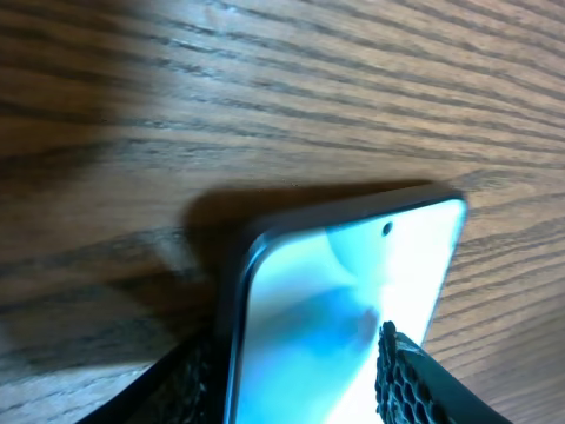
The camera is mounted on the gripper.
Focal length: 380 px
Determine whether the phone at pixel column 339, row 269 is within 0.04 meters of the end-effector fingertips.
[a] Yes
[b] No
a

